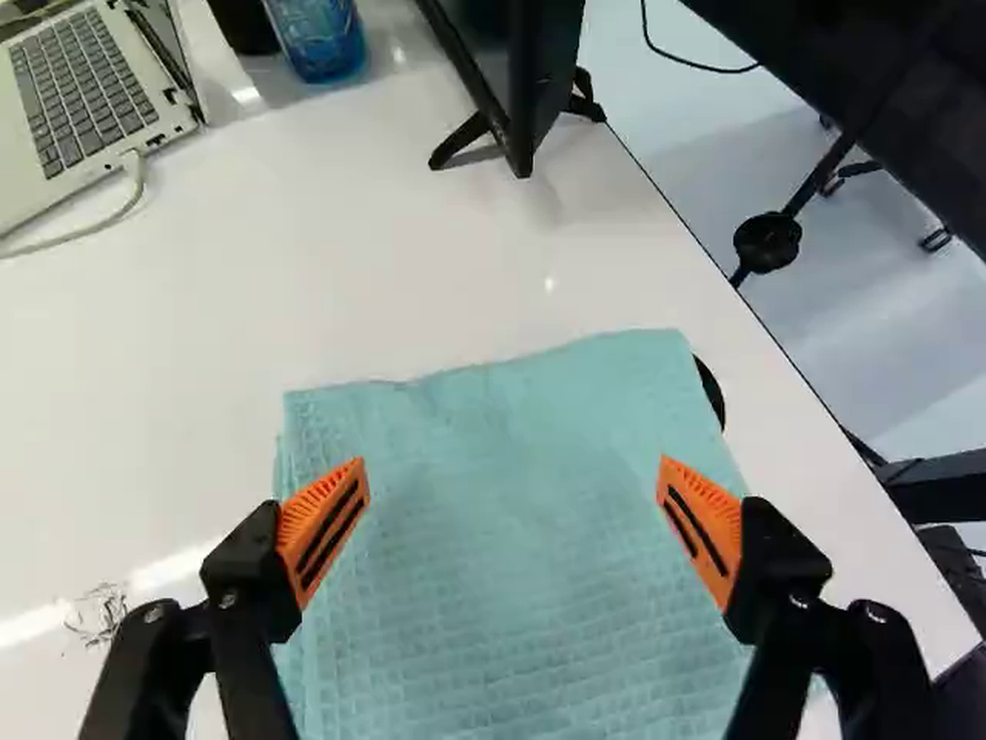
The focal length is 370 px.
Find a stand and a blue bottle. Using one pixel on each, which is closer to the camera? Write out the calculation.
Stand: at (518, 79), depth: about 18.7 cm
Blue bottle: at (316, 36), depth: about 30.3 cm
Depths: 18.7 < 30.3
Closer to the camera: stand
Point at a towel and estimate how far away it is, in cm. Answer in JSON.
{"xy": [518, 540], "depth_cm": 18.9}
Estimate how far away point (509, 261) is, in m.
0.263
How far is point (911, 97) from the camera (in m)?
0.221
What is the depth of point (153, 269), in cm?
26.1
